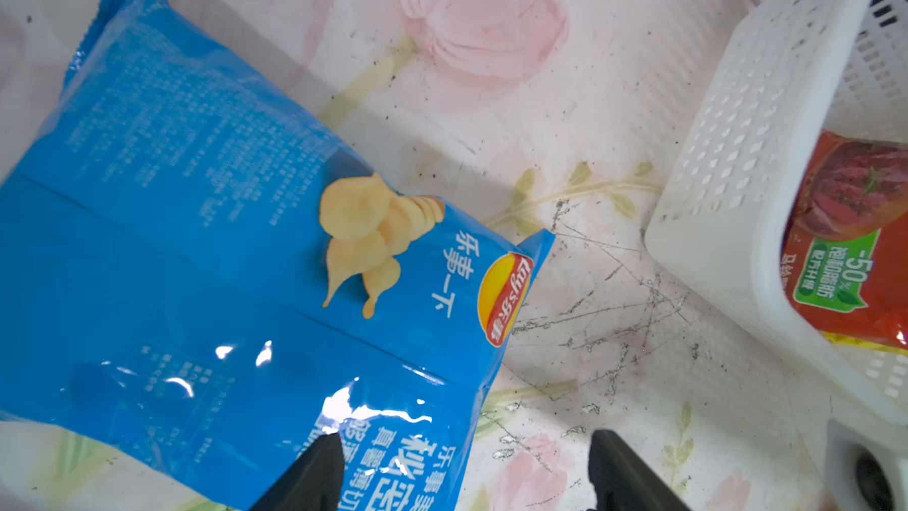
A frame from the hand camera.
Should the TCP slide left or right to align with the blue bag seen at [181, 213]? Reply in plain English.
Left, I think.
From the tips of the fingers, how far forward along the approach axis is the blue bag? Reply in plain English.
It's 0.040 m.
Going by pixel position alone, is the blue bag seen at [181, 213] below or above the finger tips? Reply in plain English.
The blue bag seen at [181, 213] appears above the finger tips in the shot.
